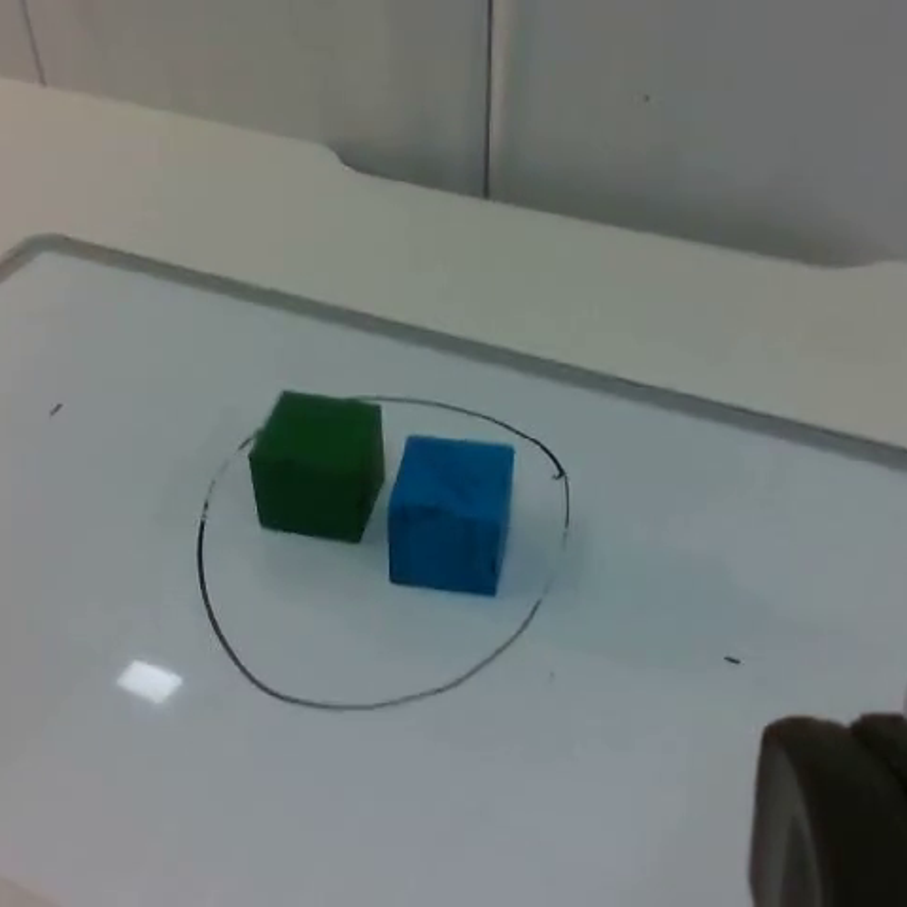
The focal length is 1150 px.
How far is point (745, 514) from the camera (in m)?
0.554
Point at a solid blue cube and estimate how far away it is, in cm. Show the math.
Pixel: (448, 509)
Edges: (440, 587), (457, 441)
Span in the image = √((457 − 440)² + (587 − 441)²) = 147 px
Actual span ≈ 6.6 cm
Depth = focal length × actual span / span in the image = 1150 × 6.6 / 147 = 51.6 cm
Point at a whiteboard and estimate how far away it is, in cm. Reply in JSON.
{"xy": [23, 694], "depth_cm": 48.9}
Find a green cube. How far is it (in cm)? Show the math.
Pixel: (318, 448)
Edges: (307, 533), (326, 397)
Span in the image = √((326 − 307)² + (533 − 397)²) = 137 px
Actual span ≈ 6.5 cm
Depth = focal length × actual span / span in the image = 1150 × 6.5 / 137 = 54.6 cm
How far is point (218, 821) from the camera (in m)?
0.440
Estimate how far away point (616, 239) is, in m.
0.746
